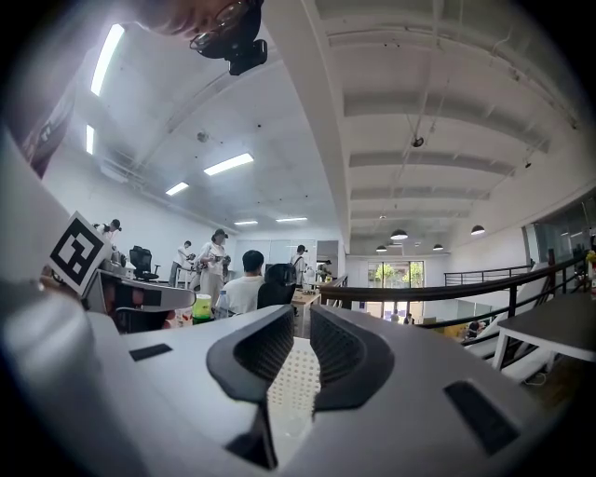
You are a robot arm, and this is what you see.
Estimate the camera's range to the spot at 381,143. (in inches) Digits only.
95.6

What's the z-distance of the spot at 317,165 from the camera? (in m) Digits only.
3.270

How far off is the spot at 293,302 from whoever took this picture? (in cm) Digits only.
147.5

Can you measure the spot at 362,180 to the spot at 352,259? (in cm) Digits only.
338.1

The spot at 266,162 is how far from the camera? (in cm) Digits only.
323.4

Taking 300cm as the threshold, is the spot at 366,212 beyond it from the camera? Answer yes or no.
yes

